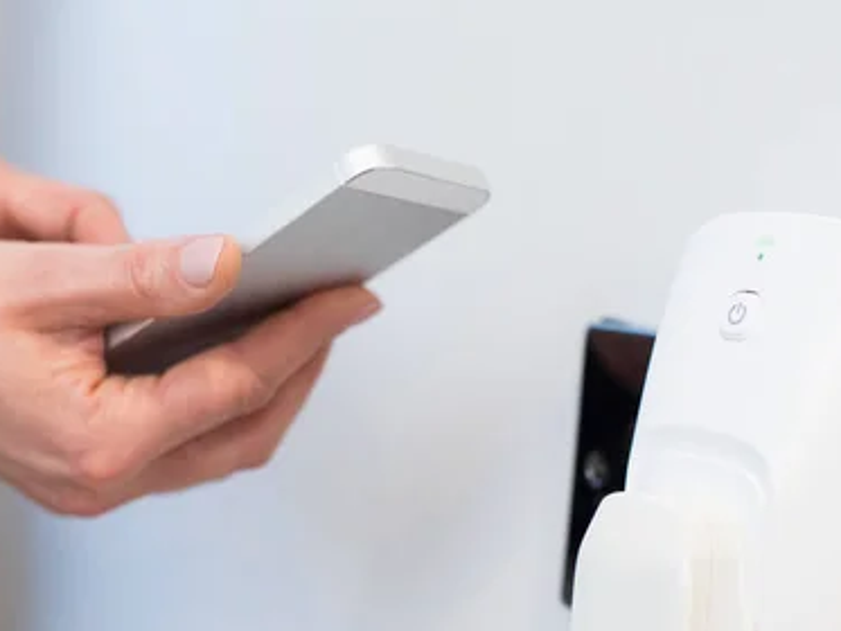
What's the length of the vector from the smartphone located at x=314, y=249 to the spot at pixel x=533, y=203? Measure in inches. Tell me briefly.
About 2.9 in, straight-line.

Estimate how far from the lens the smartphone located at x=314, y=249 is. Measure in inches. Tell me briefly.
Close to 22.5 in.

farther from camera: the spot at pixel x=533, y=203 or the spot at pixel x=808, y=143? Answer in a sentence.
The spot at pixel x=533, y=203 is the farther one.

